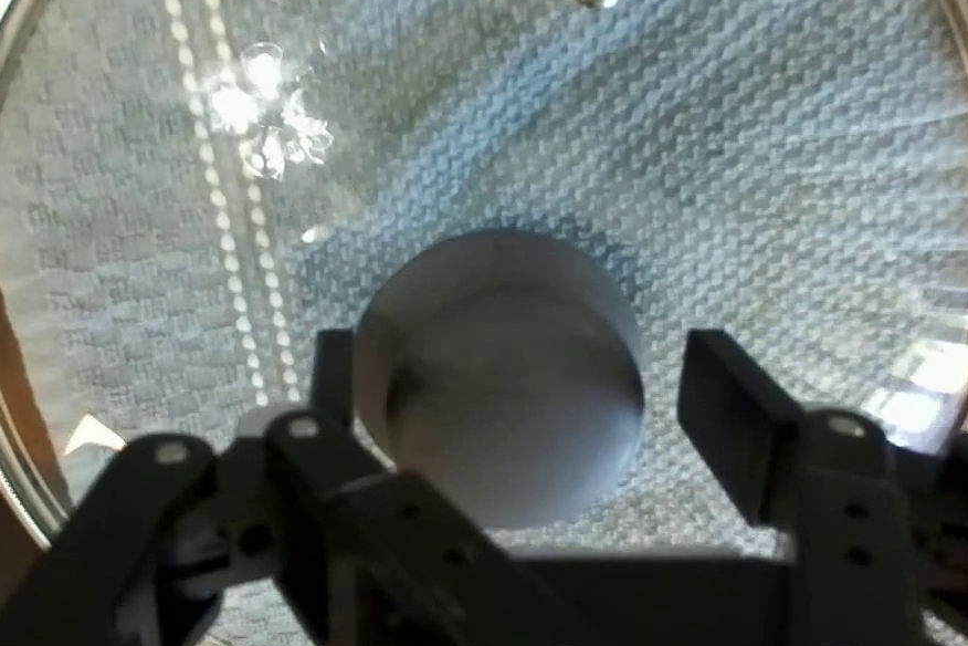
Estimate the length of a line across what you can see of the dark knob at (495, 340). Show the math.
Real size ≈ 6.3 cm
Opposite edges: (489, 230), (507, 529)
Apparent size = √((507 − 489)² + (529 − 230)²) = 300 px
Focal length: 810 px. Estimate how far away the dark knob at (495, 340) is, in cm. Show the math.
Distance from the camera = focal length × real size ÷ apparent size = 810 × 6.3 ÷ 300 = 17.0 cm
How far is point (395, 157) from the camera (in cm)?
18.7
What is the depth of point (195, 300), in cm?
20.0
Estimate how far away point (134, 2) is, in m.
0.18
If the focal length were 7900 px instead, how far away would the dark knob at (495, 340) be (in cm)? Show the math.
Distance from the camera = focal length × real size ÷ apparent size = 7900 × 6.3 ÷ 300 = 165.9 cm
